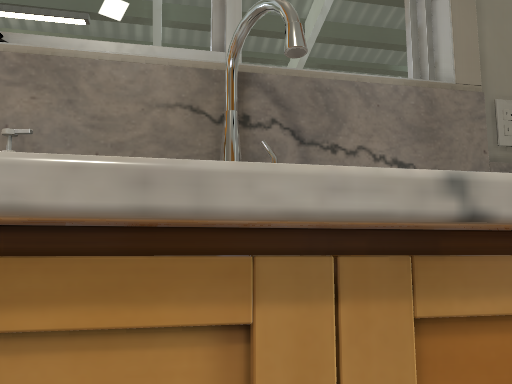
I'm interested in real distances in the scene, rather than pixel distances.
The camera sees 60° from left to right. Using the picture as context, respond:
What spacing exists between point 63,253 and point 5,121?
2.228 ft

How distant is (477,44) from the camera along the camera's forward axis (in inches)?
43.54

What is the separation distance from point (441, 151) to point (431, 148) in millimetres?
26

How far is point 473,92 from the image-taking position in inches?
42.43

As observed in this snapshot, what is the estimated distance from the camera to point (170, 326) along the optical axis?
0.916 feet

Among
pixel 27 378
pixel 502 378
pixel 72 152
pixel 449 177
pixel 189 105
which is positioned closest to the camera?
pixel 27 378

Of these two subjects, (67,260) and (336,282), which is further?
(336,282)

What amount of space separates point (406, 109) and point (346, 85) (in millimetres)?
154

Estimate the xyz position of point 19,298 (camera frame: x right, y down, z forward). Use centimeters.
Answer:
(-13.9, 6.3, 26.3)

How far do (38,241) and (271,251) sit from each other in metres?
0.155

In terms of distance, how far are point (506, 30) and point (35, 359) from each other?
1.288 m

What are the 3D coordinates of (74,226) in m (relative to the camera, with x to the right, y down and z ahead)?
(-0.120, 0.023, 0.295)

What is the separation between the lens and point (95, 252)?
0.295 meters

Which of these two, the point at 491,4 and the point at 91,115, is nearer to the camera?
the point at 91,115

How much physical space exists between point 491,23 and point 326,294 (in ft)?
3.703

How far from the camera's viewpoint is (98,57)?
905mm

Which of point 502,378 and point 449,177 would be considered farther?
point 502,378

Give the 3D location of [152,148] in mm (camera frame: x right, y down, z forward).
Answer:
(-208, -88, 898)

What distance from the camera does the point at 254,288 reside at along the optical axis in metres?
0.293

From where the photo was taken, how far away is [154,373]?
11.08 inches

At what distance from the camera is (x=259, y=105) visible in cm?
95.8

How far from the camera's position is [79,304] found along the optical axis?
0.883 feet

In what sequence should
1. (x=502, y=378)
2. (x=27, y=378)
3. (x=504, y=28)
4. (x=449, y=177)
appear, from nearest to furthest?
(x=27, y=378) → (x=449, y=177) → (x=502, y=378) → (x=504, y=28)
